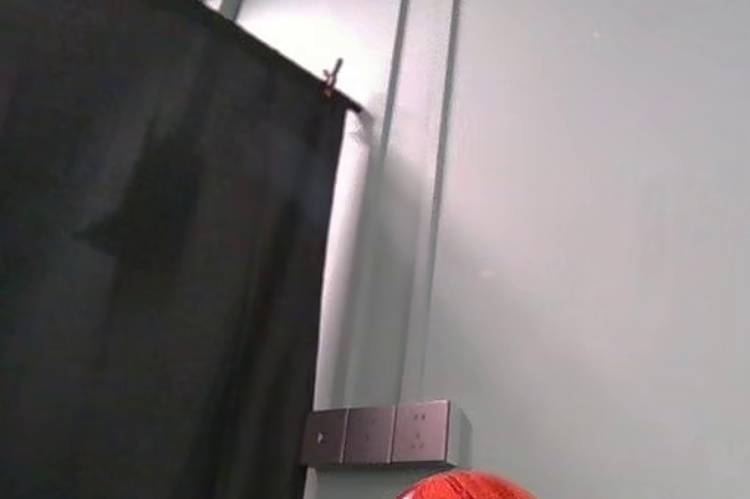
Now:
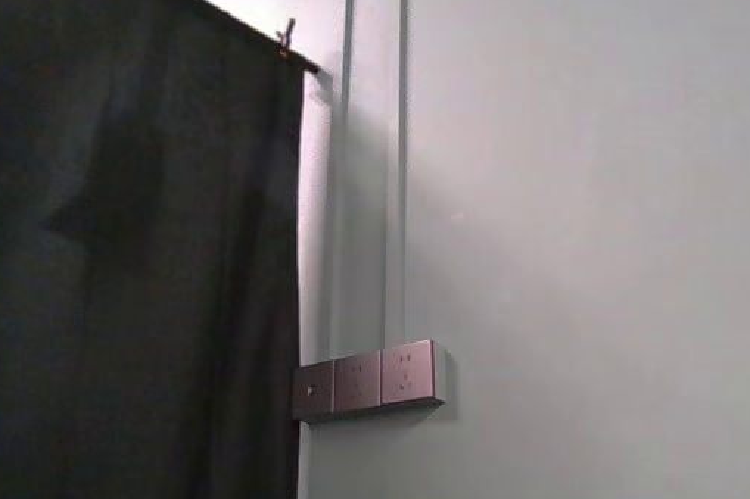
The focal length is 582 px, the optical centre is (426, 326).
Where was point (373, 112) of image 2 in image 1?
[411, 159]
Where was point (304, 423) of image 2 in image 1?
[311, 469]
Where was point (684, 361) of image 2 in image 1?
[709, 455]
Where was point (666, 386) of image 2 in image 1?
[688, 479]
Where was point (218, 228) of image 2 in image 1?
[246, 264]
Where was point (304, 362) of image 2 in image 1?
[317, 407]
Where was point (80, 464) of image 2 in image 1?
[81, 496]
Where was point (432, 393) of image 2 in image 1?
[444, 457]
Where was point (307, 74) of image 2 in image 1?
[349, 113]
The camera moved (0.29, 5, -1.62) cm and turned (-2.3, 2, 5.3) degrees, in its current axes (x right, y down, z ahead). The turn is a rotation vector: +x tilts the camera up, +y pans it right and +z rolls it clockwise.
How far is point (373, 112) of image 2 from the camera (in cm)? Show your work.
Same point in image 1: (411, 159)
Lens distortion: small
Corrected for the turn = (411, 159) rotated by (2.3, -2, -5.3) degrees = (374, 136)
Shift in y = 136 - 112 = 24 px
Pixels from centre = 136 - 326 = -190 px
Depth = (focal length * move down - pixels from centre * move ahead) / shift = (582 * 5 - (-190) * (-1.62)) / 24 = (2910 - 307.8) / 24 = 2602.2 / 24 = 108.4 cm
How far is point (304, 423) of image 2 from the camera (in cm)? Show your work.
Same point in image 1: (311, 469)
Lens distortion: small
Corrected for the turn = (311, 469) rotated by (2.3, -2, -5.3) degrees = (304, 456)
Shift in y = 456 - 423 = 33 px
Pixels from centre = 456 - 326 = 130 px
Depth = (focal length * move down - pixels from centre * move ahead) / shift = (582 * 5 - 130 * (-1.62)) / 33 = (2910 - (-210.6)) / 33 = 3120.6 / 33 = 94.6 cm
